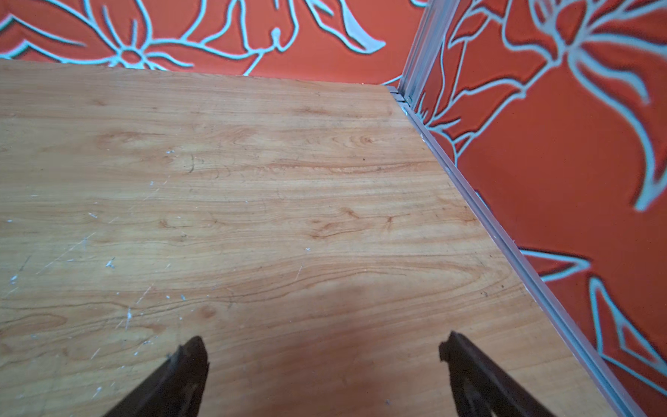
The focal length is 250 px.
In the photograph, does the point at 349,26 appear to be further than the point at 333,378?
Yes

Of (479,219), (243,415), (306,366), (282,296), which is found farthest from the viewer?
(479,219)

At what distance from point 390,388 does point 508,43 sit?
0.39 meters

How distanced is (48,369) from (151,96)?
286 millimetres

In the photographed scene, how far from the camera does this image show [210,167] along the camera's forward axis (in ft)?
0.83

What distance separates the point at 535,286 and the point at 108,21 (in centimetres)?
62.1

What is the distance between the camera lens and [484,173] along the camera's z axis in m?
0.36

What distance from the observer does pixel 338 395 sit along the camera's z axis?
0.15 m

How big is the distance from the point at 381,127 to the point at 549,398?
0.30 metres

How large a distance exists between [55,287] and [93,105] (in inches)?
8.64

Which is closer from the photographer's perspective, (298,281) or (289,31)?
(298,281)

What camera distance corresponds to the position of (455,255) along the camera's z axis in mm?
237

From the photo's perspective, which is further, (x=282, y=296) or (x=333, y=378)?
(x=282, y=296)

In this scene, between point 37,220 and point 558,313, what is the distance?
482 millimetres

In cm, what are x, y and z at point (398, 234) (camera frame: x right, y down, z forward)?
(6.1, 2.3, 24.1)

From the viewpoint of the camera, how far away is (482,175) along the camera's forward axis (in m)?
0.37

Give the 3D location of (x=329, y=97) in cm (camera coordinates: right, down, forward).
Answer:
(-0.6, -16.2, 38.7)

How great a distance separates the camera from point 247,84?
0.37m

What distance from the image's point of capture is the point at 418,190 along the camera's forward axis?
0.29 metres

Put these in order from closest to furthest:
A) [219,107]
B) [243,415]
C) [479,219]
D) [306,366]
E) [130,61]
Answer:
[243,415], [306,366], [479,219], [219,107], [130,61]

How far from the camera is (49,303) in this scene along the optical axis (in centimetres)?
15.5

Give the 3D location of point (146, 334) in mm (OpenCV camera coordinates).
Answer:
(-116, 73, 154)

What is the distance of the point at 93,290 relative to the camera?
0.16 meters
